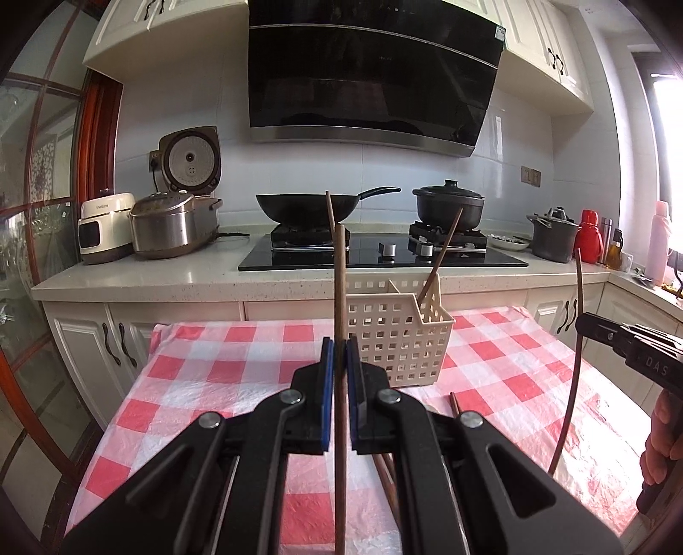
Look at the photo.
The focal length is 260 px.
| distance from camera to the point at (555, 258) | 73.8 centimeters |
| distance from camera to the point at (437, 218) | 75.5 centimeters |
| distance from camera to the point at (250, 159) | 92.3 centimeters |
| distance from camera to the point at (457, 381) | 35.0 centimeters |
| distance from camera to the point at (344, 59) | 63.6 centimeters |
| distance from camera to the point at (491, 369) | 36.7 centimeters |
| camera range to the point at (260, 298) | 48.7 centimeters |
